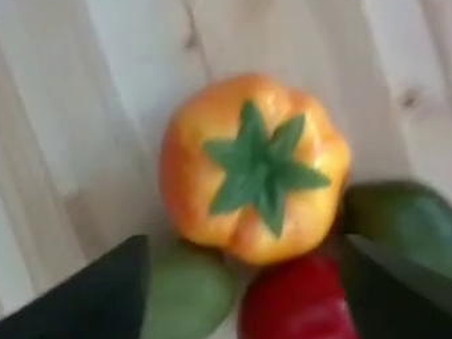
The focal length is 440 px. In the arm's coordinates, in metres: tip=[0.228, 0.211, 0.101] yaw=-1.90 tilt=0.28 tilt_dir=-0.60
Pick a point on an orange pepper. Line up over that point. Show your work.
Orange pepper: pixel (254, 166)
Going straight down, the gripper lands at: (232, 220)
Gap right in the image ≈ 0.008 m
Gap up in the image ≈ 0.021 m
Image right, in the arm's axes = (cos(yaw), sin(yaw)) = (cos(-1.90), sin(-1.90)) = (-0.323, -0.946)
Image up, in the arm's axes = (-sin(yaw), cos(yaw)) = (0.946, -0.323)
Move = gap right × image right + gap up × image up = 0.008 × (-0.323, -0.946) + 0.021 × (0.946, -0.323) = (0.017, -0.014) m
New position = tip + move = (0.228, 0.211) + (0.017, -0.014) = (0.245, 0.197) m
Length of the move = √(0.017² + (-0.014)²) = 0.022 m
Lined up to begin with (within 0.02 m)? 0.022 ≥ 0.02, so no
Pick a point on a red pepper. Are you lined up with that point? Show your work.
Red pepper: pixel (298, 334)
Going straight down, the gripper lands at: (232, 220)
Gap right in the image ≈ 0.028 m
Gap up in the image ≈ -0.048 m
Image right, in the arm's axes = (cos(yaw), sin(yaw)) = (cos(-1.90), sin(-1.90)) = (-0.323, -0.946)
Image up, in the arm's axes = (-sin(yaw), cos(yaw)) = (0.946, -0.323)
Move = gap right × image right + gap up × image up = 0.028 × (-0.323, -0.946) + (-0.048) × (0.946, -0.323) = (-0.054, -0.011) m
New position = tip + move = (0.228, 0.211) + (-0.054, -0.011) = (0.174, 0.200) m
Length of the move = √((-0.054)² + (-0.011)²) = 0.055 m
Lined up (within 0.02 m)? 0.055 ≥ 0.02, so no
